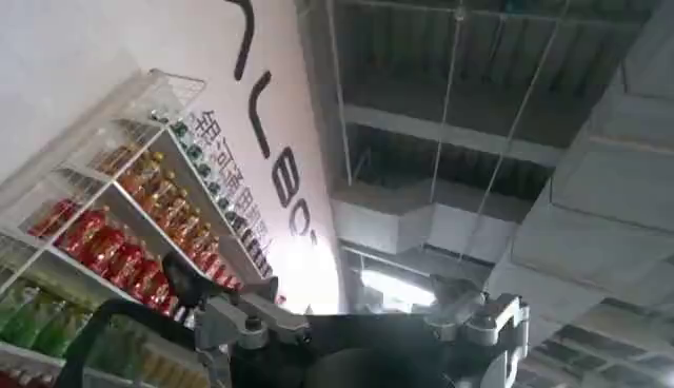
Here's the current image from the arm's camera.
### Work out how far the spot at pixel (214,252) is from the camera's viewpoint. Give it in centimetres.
117 centimetres.

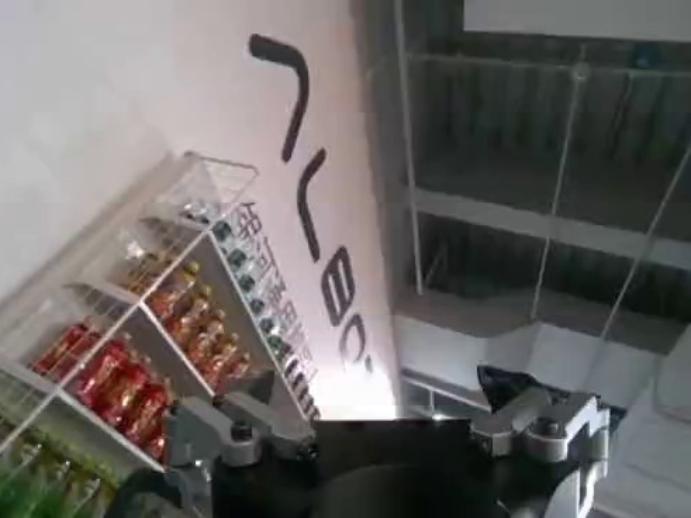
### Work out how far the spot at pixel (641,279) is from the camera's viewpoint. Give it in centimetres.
209 centimetres.

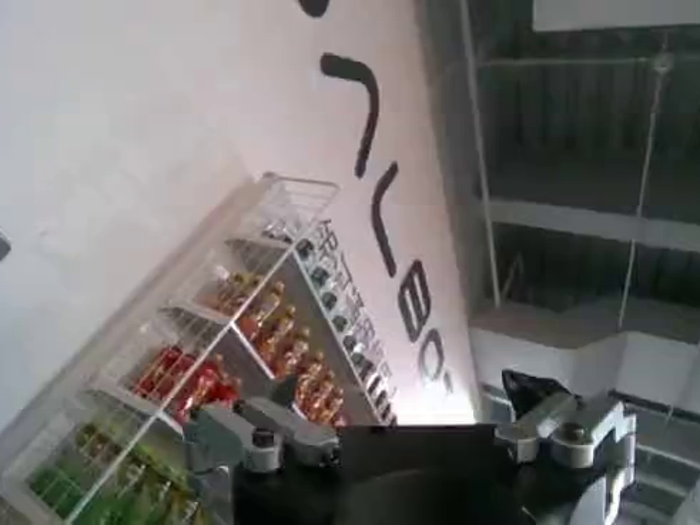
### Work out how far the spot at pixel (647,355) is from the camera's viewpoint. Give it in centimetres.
216 centimetres.

